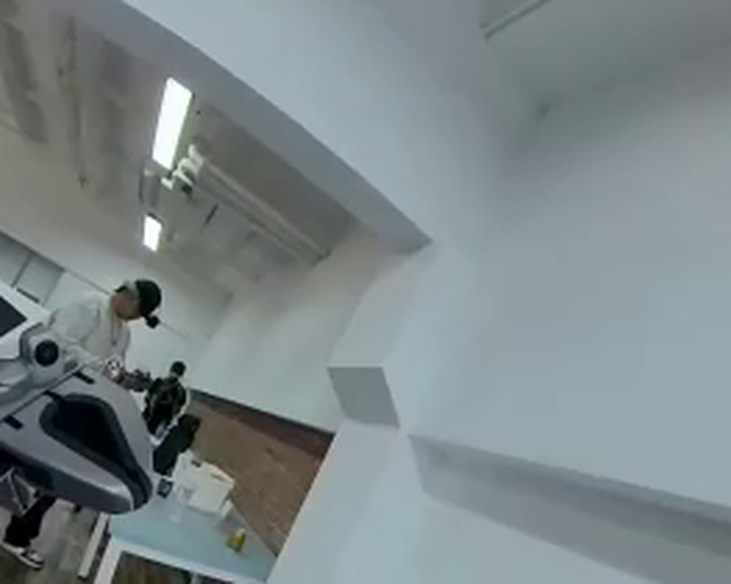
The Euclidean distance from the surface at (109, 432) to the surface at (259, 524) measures 1.94 metres.
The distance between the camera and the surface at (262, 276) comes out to 4.49 metres.
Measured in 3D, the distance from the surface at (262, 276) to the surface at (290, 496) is 3.02 metres.
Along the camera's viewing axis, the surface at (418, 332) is 1.25 metres out.
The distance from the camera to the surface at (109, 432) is 0.25 metres.
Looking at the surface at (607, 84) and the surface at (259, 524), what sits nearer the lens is the surface at (607, 84).
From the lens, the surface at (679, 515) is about 0.61 metres away.
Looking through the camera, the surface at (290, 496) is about 1.77 metres away.
